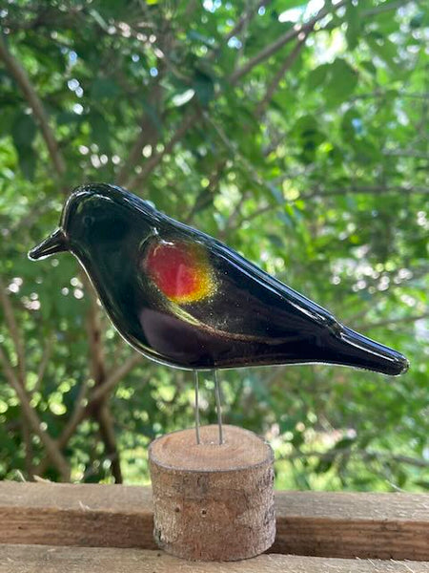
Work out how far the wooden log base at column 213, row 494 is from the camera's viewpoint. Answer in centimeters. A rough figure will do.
Roughly 34cm.
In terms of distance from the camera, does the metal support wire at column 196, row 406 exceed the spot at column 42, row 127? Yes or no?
no
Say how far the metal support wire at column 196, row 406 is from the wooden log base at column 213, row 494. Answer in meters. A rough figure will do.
Just about 0.04m.
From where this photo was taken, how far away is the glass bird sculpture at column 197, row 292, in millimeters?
The glass bird sculpture at column 197, row 292 sits about 345mm away.
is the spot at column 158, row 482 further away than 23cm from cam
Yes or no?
yes
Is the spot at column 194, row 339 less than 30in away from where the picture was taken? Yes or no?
yes
